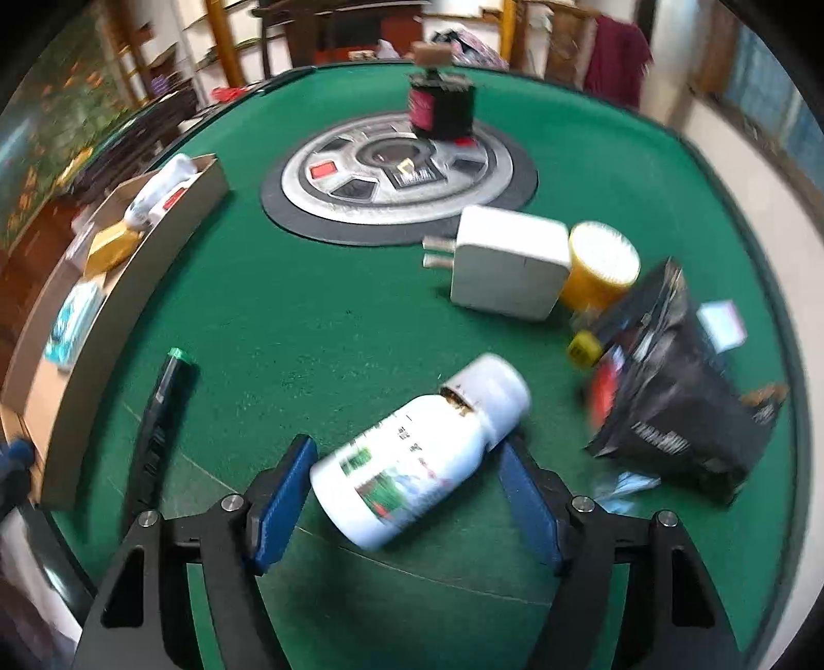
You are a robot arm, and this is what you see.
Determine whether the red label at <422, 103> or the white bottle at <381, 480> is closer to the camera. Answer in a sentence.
The white bottle is nearer the lens.

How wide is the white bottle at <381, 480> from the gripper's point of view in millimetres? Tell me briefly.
roughly 33 millimeters

